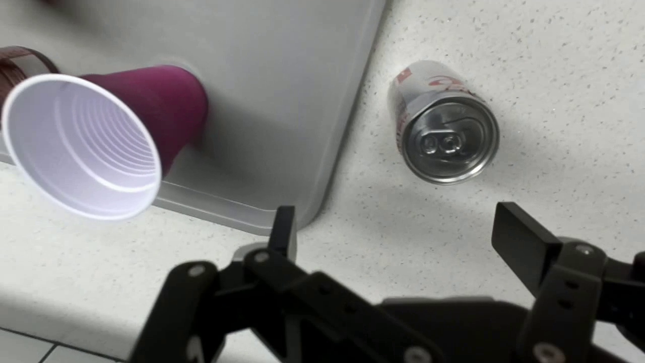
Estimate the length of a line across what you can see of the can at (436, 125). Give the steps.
True size ≈ 4.9 cm
Edge pixels: (404, 158), (471, 91)
Size in pixels = √((471 − 404)² + (158 − 91)²) = 95 px
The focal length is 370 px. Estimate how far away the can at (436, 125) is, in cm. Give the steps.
Distance = focal length × true size / size in pixels = 370 × 4.9 / 95 = 19.1 cm
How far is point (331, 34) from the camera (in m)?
0.283
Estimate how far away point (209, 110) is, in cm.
32.1
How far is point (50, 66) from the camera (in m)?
0.311
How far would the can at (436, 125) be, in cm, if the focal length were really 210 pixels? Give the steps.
Distance = focal length × true size / size in pixels = 210 × 4.9 / 95 = 10.8 cm
